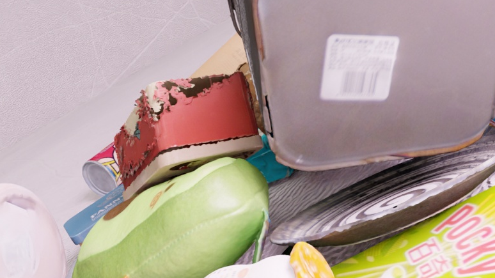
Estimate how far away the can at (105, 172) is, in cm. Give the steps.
Endpoints: (111, 143), (122, 192)
Actual span ≈ 7.6 cm
Apparent span = √((122 - 111)² + (192 - 143)²) = 50 px
Focal length ≈ 590 px
Distance from the camera = focal length × actual span / apparent span = 590 × 7.6 / 50 = 89.7 cm
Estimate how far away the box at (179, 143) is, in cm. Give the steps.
Endpoints: (114, 150), (251, 100)
Actual span ≈ 12.6 cm
Apparent span = √((251 - 114)² + (150 - 100)²) = 146 px
Distance from the camera = focal length × actual span / apparent span = 590 × 12.6 / 146 = 50.9 cm
